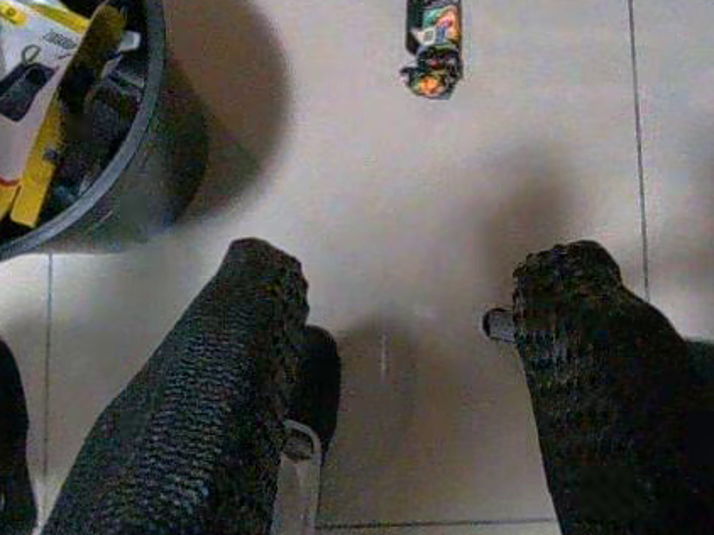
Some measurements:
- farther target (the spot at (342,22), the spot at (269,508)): The spot at (342,22).
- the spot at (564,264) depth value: 0.094 meters.
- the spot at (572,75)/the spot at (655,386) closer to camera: The spot at (655,386).
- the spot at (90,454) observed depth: 0.065 meters.
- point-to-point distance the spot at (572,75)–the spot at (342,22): 0.224 meters.
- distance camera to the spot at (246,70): 0.632 meters.
